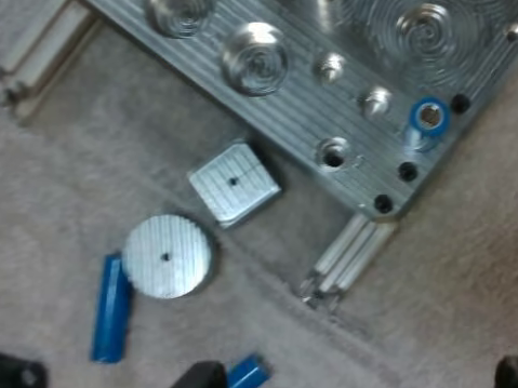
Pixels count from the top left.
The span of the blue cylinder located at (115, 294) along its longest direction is 6.3cm.
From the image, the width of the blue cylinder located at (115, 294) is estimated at 1.8cm.
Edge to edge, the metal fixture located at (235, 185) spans 4.0cm.
